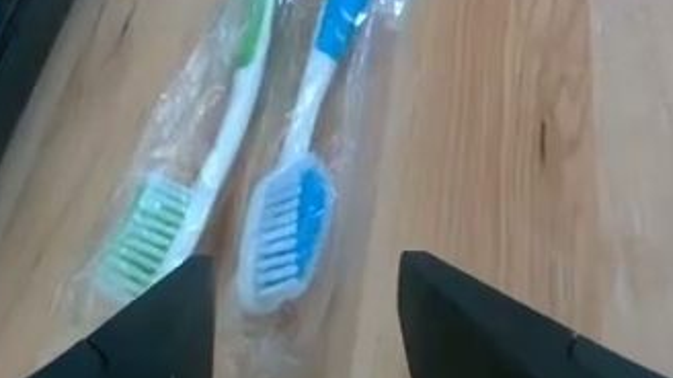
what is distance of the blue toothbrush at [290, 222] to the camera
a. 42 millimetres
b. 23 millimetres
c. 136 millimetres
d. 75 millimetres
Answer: c
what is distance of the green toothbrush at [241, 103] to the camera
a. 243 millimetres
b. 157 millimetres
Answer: b
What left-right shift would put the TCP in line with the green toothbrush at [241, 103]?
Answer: left: 13 millimetres
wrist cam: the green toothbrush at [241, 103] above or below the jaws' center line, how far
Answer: up: 12 millimetres
